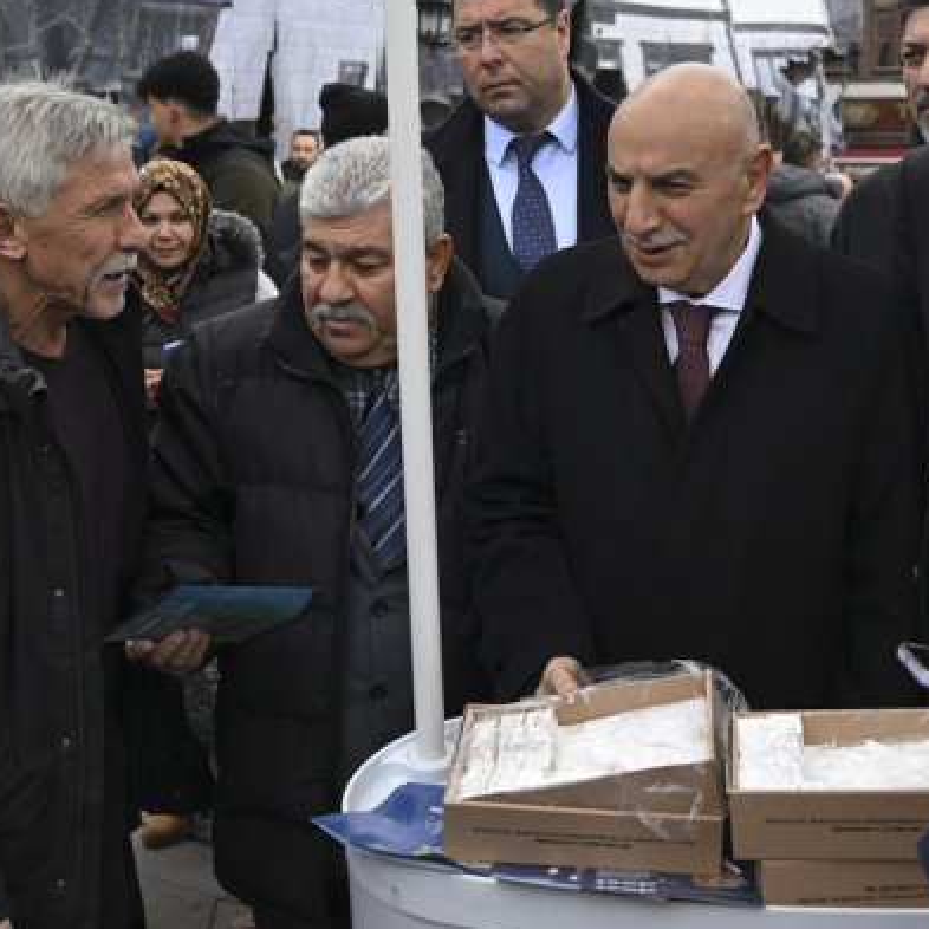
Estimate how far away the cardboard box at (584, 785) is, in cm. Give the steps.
Endpoints: (447, 777), (724, 777)
Real size: about 31.7 cm
Apparent size = 724 - 447 = 277 px
Focal length: about 1380 px
Depth = focal length * real size / apparent size = 1380 * 31.7 / 277 = 157.9 cm
